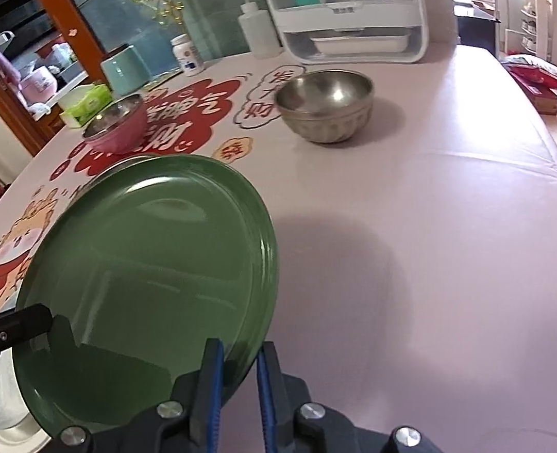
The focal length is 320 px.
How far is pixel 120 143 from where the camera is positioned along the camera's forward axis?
45.1 cm

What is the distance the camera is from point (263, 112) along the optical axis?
432 mm

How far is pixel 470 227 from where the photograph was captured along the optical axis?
0.754 feet

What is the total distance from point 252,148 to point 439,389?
1.046ft

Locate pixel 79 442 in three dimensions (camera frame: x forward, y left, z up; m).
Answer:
(0.050, 0.046, -0.050)

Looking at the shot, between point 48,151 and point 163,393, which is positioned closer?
point 163,393

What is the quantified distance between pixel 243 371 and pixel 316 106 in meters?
0.32

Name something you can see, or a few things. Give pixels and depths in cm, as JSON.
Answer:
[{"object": "worktop", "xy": [418, 232], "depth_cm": 24.0}]

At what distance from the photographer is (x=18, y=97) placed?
3.535ft

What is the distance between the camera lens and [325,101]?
0.35m

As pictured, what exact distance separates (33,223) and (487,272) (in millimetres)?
646

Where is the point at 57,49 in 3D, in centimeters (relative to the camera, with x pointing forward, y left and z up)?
(135.3, 127.6, 115.7)

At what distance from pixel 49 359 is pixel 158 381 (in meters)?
0.08

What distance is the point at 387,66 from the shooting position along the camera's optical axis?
453 mm

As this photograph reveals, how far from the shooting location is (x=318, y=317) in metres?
0.21

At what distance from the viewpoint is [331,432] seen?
0.06 metres

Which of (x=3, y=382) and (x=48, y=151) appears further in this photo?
(x=48, y=151)

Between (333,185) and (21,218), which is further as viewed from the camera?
(21,218)
